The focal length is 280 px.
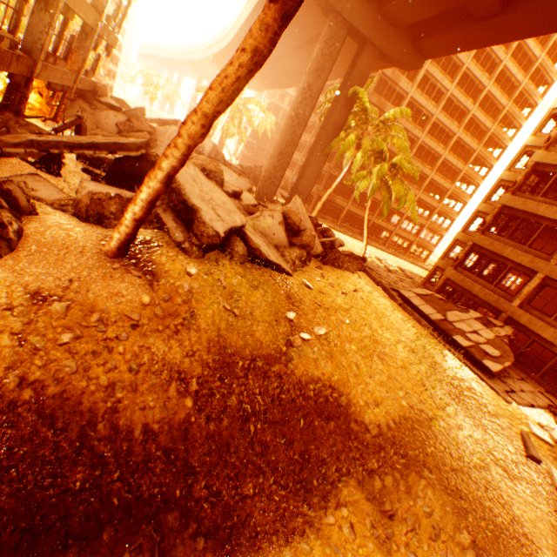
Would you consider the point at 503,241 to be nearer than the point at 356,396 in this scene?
No

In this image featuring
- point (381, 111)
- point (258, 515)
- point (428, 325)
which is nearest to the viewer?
point (258, 515)

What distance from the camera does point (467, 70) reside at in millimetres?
34562

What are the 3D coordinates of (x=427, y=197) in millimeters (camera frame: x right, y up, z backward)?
(22560, 12299, -42094)

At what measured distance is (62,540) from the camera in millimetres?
4004

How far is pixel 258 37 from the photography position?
2.99 m

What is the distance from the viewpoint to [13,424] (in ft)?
13.8

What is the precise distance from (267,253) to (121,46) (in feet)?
275

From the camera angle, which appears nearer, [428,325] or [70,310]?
[70,310]

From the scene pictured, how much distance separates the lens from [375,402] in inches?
332

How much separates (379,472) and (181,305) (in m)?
6.72

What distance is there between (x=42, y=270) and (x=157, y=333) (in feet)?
8.33

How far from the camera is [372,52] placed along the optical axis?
2025 centimetres

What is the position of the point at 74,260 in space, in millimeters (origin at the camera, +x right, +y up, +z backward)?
(-4385, 383, -5984)

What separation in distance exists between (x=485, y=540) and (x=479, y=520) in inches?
14.1

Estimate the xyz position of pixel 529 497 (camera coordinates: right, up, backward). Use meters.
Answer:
(7.34, -6.40, -8.14)

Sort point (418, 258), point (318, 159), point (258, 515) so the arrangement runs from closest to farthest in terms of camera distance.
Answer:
1. point (258, 515)
2. point (318, 159)
3. point (418, 258)

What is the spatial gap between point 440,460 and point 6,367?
1016 centimetres

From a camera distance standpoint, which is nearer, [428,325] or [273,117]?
[428,325]

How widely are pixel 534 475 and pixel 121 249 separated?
14050 millimetres

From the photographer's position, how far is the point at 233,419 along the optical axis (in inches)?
258

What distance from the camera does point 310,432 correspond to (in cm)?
735

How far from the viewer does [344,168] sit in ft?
75.1
